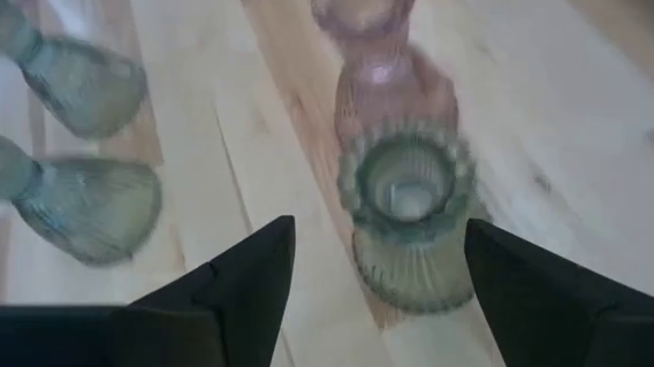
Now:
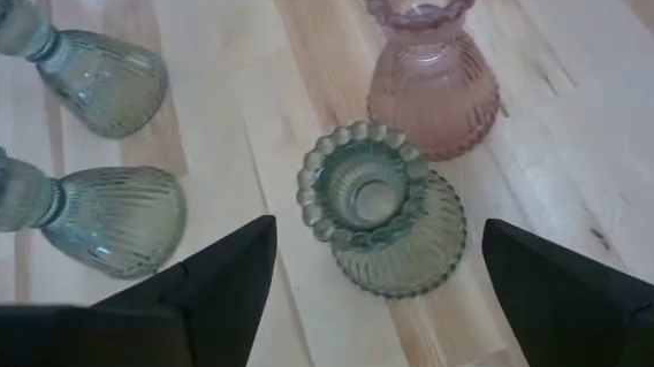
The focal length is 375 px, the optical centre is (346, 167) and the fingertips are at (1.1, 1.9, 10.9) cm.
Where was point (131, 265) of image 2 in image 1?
[105, 250]
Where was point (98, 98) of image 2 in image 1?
[80, 100]
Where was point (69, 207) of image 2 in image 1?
[46, 191]
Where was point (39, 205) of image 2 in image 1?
[17, 181]
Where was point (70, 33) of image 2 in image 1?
[55, 40]
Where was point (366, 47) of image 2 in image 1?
[330, 48]
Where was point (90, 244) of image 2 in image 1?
[65, 229]
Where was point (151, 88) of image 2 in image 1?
[131, 92]
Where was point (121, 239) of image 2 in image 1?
[95, 224]
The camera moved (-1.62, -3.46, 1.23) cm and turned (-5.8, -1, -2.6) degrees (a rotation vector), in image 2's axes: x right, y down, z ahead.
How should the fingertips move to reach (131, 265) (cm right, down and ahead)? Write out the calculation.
Same point in image 1: (105, 250)
Lens distortion: small
With the camera's turn undone = (105, 250) rotated by (5.8, 1, 2.6) degrees = (115, 200)
Shift in y = 200 - 265 = -65 px
Pixels from centre = 200 - 167 = 33 px
Depth = (focal length × move down - pixels from centre × move ahead) / shift = (375 × (-3.46) - 33 × 1.23) / (-65) = (-1297.5 - 40.59) / (-65) = -1338.09 / (-65) = 20.6 cm
Right of the camera = (x - centre x) × depth / focal length = (131 - 346) × 20.6 / 375 = -11.8 cm
Down from the camera = (y - centre y) × depth / focal length = (265 - 167) × 20.6 / 375 = 5.4 cm
From the fingertips = (right, down, depth) - fingertips = (-11.8, 5.4, 20.6) - (1.1, 1.9, 10.9) = (-12.9, 3.5, 9.7) cm
Is that point where the fingertips would close? no
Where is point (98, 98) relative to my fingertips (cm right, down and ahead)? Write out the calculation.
Same point in image 1: (80, 100)
Lens distortion: small
With the camera's turn undone = (80, 100) rotated by (5.8, 1, 2.6) degrees = (87, 49)
Shift in y = 49 - 98 = -49 px
Pixels from centre = 49 - 167 = -118 px
Depth = (focal length × move down - pixels from centre × move ahead) / shift = (375 × (-3.46) - (-118) × 1.23) / (-49) = (-1297.5 - (-145.14)) / (-49) = -1152.36 / (-49) = 23.5 cm
Right of the camera ≈ -15.8 cm
Down from the camera ≈ -4.4 cm
From the fingertips = (right, down, depth) - fingertips = (-15.8, -4.4, 23.5) - (1.1, 1.9, 10.9) = (-16.9, -6.3, 12.6) cm
Is that point where the fingertips would close? no
